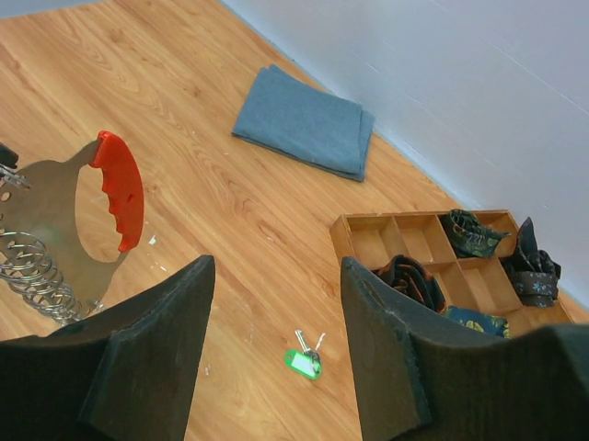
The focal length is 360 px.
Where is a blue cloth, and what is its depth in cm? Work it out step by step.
Pixel: (287, 117)
Endpoints: (247, 98), (368, 144)
Size in the image = sqrt((368 - 247)^2 + (144 - 98)^2) = 129 px
True size: about 23.6 cm
Depth = focal length * true size / size in the image = 360 * 23.6 / 129 = 65.9 cm
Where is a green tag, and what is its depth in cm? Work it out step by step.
Pixel: (301, 363)
Endpoints: (285, 354), (320, 374)
Size in the image = sqrt((320 - 285)^2 + (374 - 354)^2) = 40 px
True size: about 4.9 cm
Depth = focal length * true size / size in the image = 360 * 4.9 / 40 = 44.1 cm
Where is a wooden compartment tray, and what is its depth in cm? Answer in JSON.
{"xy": [473, 282], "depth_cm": 57.6}
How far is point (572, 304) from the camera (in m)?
0.652
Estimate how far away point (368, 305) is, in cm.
9.8
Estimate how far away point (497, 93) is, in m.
0.575
